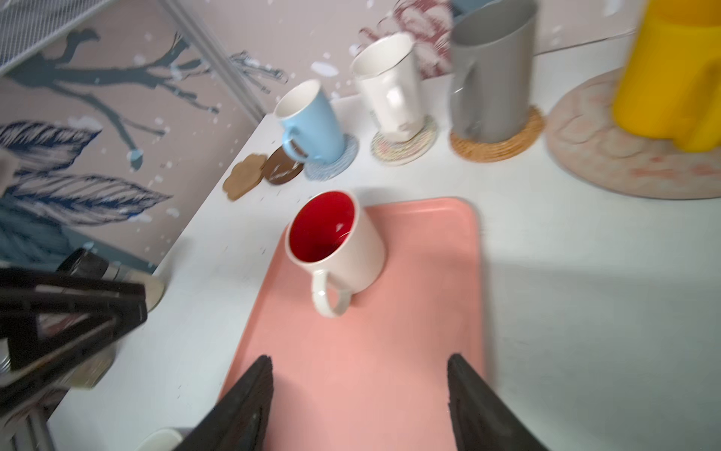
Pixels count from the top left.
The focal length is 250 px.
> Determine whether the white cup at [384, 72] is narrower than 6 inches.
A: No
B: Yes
B
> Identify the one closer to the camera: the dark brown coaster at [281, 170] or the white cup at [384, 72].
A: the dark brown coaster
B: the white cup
B
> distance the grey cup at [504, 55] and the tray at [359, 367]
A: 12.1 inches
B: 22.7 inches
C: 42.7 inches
A
